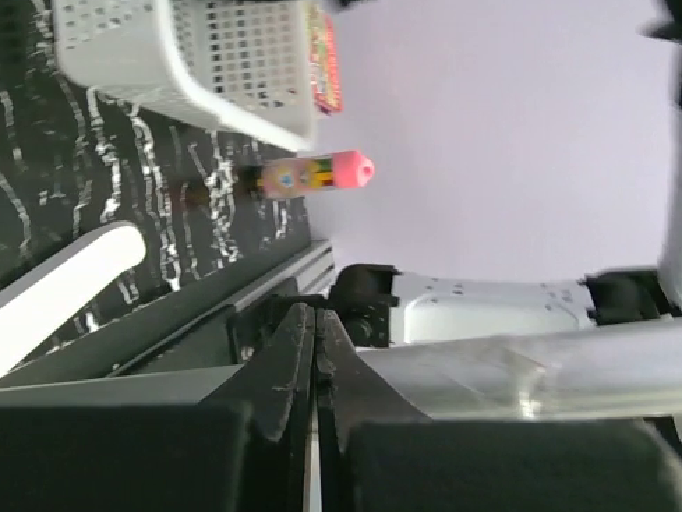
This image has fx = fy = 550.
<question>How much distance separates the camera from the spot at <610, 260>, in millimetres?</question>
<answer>About 847 millimetres from the camera.</answer>
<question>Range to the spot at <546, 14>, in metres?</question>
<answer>I'd say 0.760 metres.</answer>
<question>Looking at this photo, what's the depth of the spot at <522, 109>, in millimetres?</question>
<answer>Roughly 804 millimetres.</answer>
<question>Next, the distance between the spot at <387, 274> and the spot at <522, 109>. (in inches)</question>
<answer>About 15.4 inches, straight-line.</answer>
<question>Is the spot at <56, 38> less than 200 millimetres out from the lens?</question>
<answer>no</answer>
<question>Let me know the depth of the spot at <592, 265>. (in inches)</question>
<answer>It's 33.7 inches away.</answer>
